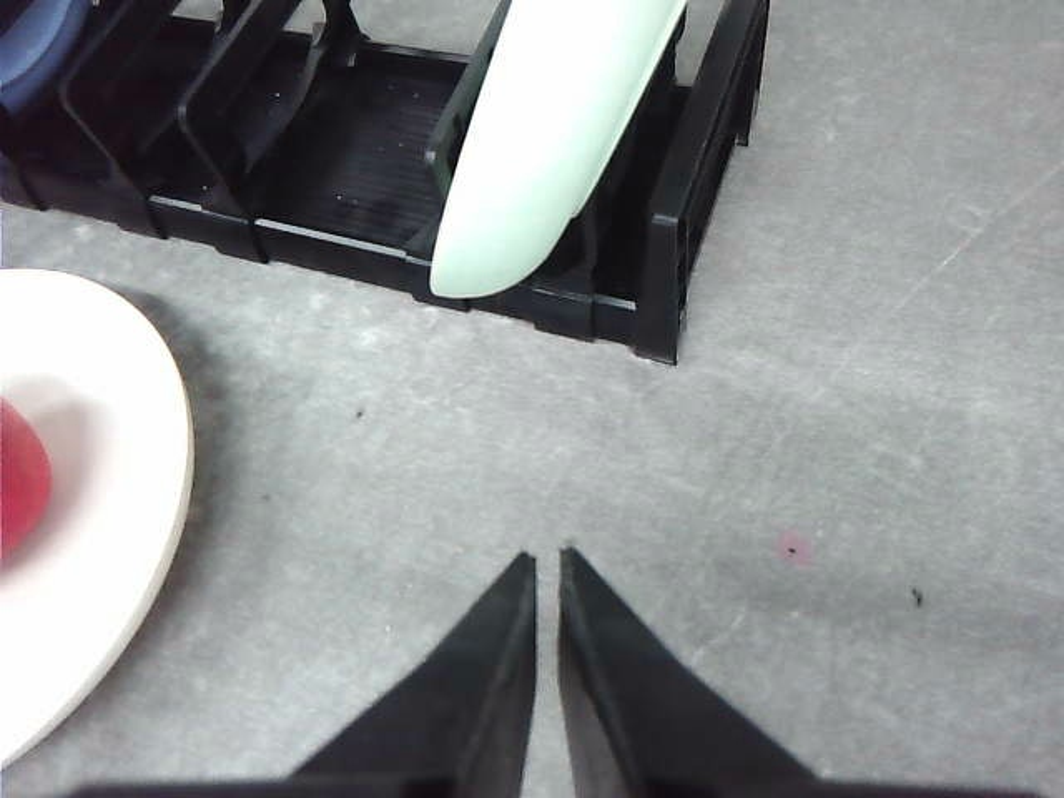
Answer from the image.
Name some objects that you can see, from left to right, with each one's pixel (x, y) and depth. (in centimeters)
- red fruit: [25, 471]; 25.1 cm
- blue plate: [39, 40]; 33.0 cm
- white plate: [103, 393]; 29.8 cm
- black dish rack: [331, 148]; 33.1 cm
- white plate: [564, 82]; 14.5 cm

